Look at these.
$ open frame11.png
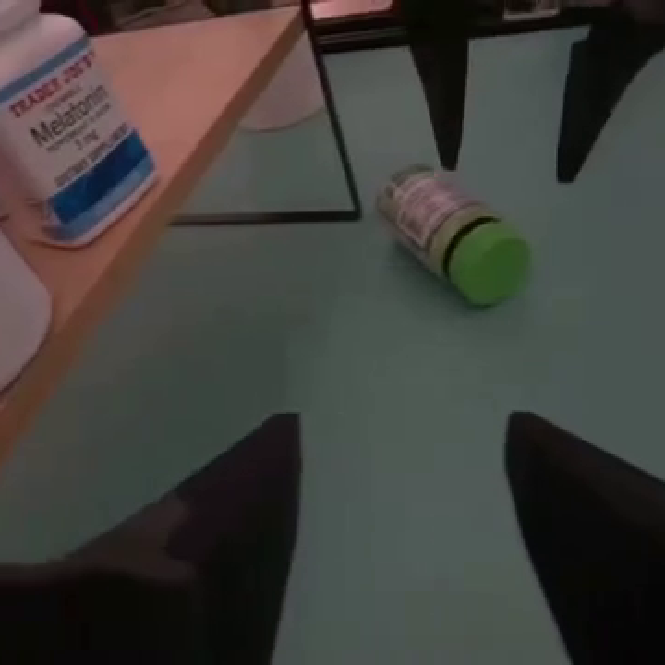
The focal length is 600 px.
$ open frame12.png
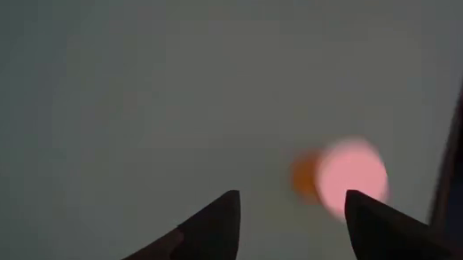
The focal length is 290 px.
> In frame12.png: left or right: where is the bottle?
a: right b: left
a
